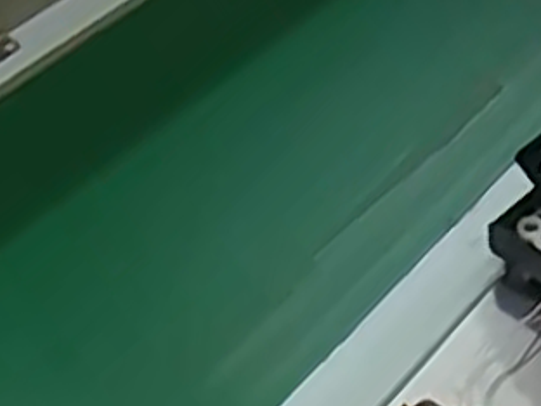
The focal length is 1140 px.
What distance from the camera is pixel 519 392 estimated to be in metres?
0.642

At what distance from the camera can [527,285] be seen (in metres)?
0.558

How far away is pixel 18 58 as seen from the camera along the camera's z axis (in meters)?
0.757

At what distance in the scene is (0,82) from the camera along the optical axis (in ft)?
2.446

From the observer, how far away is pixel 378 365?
0.545 metres

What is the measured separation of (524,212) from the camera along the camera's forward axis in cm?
56.6

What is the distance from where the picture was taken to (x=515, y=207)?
55.6cm

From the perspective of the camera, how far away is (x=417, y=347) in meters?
0.552
